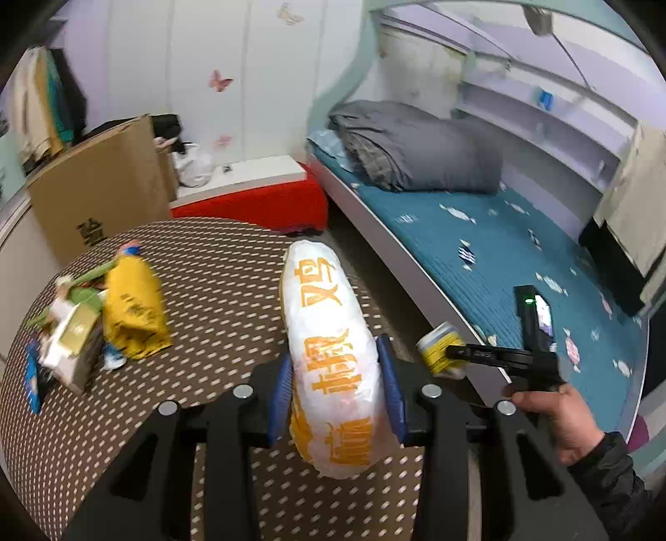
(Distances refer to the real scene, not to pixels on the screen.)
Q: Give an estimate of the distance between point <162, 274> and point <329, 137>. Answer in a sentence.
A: That's roughly 127.2 cm.
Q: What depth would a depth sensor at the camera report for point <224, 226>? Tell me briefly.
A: Depth: 32.8 cm.
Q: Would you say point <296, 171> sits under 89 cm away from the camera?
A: No
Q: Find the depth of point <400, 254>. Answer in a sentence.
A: It's about 82.1 cm away.
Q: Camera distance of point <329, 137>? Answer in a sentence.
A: I'd estimate 125.5 cm.
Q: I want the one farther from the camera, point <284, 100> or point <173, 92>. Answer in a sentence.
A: Point <284, 100> is the more distant one.
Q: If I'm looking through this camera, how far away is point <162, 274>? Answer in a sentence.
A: It's about 25.9 cm away.
